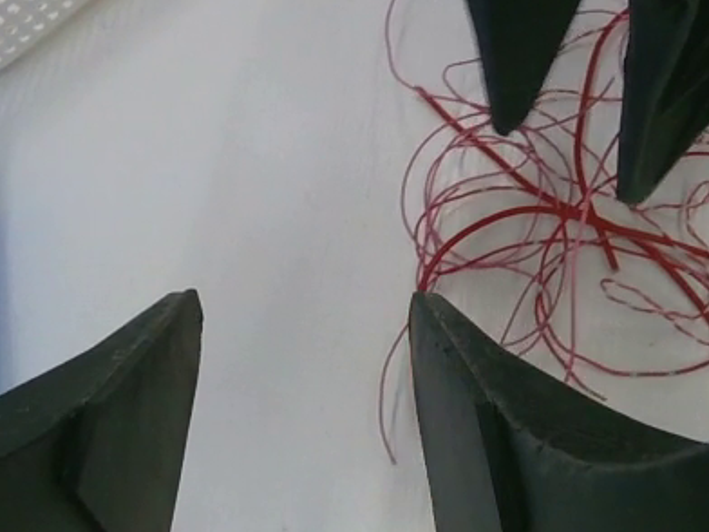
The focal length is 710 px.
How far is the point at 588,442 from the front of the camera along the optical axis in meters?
0.072

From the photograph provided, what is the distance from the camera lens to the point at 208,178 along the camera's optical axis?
37.4 cm

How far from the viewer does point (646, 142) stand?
22.5 centimetres

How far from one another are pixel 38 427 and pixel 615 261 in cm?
27.9

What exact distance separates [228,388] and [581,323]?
0.536 ft

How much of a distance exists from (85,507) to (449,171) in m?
0.285

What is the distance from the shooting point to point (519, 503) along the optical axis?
67mm

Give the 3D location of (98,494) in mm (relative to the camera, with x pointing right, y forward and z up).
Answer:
(-30, 83, -27)

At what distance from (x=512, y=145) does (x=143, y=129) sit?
20.3 cm

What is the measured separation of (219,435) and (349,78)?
192mm

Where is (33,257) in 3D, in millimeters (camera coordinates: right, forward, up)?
(-178, 385, 5)

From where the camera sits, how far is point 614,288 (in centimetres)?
31.1

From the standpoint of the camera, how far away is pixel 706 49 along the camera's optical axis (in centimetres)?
21.0

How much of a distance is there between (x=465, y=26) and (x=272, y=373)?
20.3 centimetres

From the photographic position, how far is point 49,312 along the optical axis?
372 millimetres

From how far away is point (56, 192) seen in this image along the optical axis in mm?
394

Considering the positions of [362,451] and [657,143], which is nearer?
[657,143]

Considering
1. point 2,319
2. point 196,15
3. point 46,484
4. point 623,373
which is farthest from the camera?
point 196,15

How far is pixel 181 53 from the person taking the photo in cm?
40.2

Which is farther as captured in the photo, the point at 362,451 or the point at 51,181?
the point at 51,181

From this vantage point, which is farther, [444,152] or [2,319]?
[2,319]

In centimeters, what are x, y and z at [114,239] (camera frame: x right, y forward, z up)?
(-12.9, 37.6, 1.4)

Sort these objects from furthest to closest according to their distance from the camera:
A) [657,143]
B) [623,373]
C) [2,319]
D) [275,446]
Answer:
[2,319], [275,446], [623,373], [657,143]
